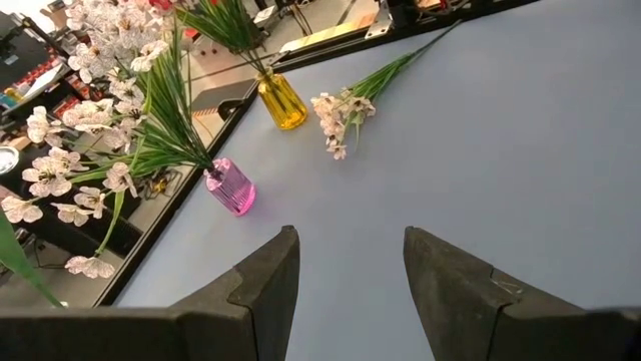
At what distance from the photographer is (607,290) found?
24.1 centimetres

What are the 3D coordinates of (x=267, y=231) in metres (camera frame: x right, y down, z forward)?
(-0.078, 0.067, 0.459)

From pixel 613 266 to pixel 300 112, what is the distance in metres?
0.49

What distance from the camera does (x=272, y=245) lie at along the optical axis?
0.295 ft

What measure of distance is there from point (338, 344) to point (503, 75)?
405 mm

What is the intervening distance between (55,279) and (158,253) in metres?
2.76

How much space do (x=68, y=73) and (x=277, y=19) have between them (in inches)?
92.38

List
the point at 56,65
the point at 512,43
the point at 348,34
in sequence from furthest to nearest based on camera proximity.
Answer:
the point at 56,65 → the point at 348,34 → the point at 512,43

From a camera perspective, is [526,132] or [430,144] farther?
[430,144]

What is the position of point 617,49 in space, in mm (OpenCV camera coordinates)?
(349, -159, 382)

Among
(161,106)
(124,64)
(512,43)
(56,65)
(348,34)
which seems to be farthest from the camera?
(56,65)

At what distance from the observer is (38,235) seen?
2.25m

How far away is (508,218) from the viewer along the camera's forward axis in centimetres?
31.2

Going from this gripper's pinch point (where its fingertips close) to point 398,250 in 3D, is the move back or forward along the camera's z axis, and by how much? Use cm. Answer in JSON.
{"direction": "forward", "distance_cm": 23.4}

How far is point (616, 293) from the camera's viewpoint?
237mm

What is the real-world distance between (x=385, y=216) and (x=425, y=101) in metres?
0.21

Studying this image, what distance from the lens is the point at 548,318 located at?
47 millimetres

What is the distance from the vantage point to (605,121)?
329 mm

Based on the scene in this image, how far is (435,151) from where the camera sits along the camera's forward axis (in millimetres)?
411

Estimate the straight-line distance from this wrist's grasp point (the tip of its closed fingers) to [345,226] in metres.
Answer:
0.29

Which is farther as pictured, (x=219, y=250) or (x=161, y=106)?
(x=219, y=250)

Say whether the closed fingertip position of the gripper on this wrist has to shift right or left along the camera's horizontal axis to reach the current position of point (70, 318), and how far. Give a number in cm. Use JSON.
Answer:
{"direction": "left", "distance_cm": 3.8}

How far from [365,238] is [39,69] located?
3.59 meters

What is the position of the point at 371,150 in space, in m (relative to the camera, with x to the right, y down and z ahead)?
(0.069, -0.047, 0.468)

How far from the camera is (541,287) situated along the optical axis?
261 mm

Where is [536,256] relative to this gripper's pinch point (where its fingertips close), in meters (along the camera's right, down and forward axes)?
(0.174, 0.044, 0.168)

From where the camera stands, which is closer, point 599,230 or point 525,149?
point 599,230
